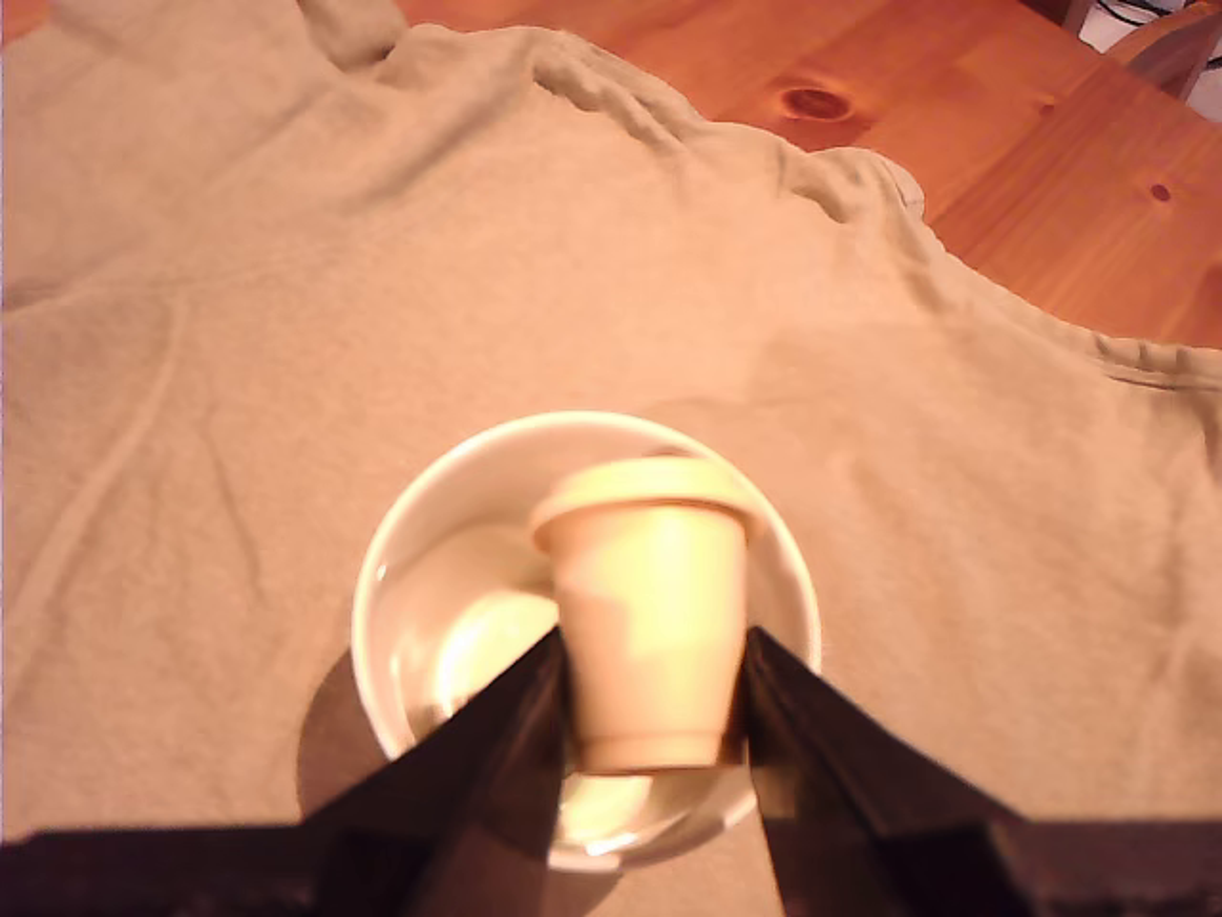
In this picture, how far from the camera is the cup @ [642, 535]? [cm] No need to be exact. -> I'd estimate 12 cm.
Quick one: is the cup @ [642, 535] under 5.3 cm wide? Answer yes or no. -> Yes.
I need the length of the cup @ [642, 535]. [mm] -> I make the cup @ [642, 535] about 41 mm.
